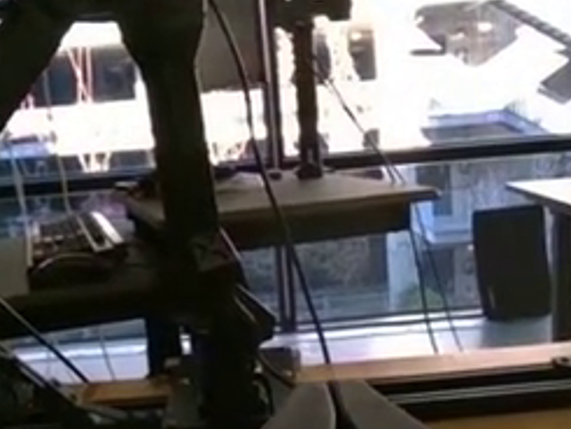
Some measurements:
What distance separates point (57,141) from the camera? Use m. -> about 3.43 metres
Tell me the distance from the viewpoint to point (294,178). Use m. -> about 1.61 metres
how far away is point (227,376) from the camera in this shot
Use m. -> about 0.68 metres
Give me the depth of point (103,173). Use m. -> about 3.45 metres
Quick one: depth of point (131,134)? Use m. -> about 3.44 metres
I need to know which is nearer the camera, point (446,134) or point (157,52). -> point (157,52)
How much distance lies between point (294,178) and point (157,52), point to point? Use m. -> about 1.02 metres
